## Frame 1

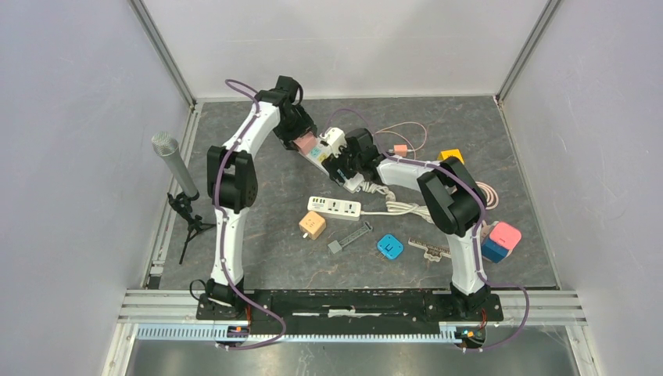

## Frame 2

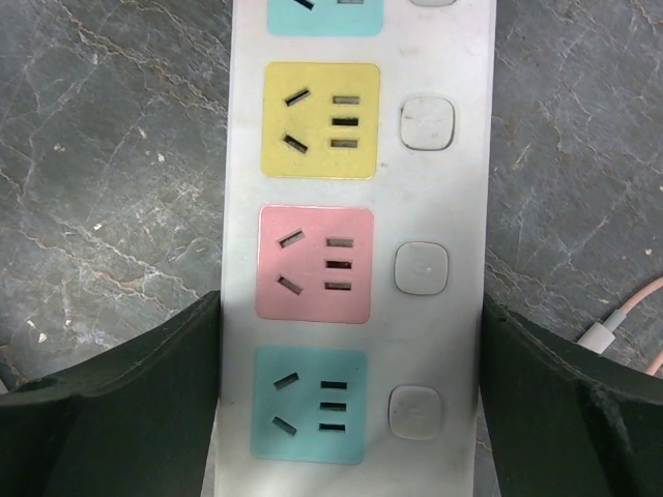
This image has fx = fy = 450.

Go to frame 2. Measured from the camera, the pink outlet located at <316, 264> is 5 in away.
